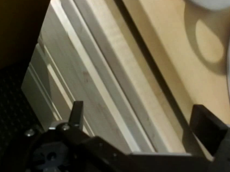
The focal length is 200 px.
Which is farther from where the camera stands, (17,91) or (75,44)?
(17,91)

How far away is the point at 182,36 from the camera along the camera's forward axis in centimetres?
21.7

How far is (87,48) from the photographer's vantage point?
8.54 inches

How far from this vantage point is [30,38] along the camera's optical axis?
22.21 inches

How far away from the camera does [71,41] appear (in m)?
0.238

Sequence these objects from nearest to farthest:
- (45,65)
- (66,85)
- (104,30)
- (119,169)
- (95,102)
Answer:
(119,169) → (104,30) → (95,102) → (66,85) → (45,65)

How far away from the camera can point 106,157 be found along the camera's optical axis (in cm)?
8.4

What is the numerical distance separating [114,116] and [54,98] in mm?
210

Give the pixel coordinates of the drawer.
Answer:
[134,69]

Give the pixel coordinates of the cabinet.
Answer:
[173, 47]

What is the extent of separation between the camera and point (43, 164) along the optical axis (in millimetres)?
110

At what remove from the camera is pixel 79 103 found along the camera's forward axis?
147 millimetres

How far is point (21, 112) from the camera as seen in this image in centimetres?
75.8

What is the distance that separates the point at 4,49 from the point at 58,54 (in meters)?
0.363

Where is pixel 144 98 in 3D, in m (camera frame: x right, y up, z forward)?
(0.028, -0.012, 0.190)

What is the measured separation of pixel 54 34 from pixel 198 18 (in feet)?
0.583

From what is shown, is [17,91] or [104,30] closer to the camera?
[104,30]

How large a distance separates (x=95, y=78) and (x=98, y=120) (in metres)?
0.078

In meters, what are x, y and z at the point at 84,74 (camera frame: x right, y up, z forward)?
(-0.039, 0.015, 0.253)
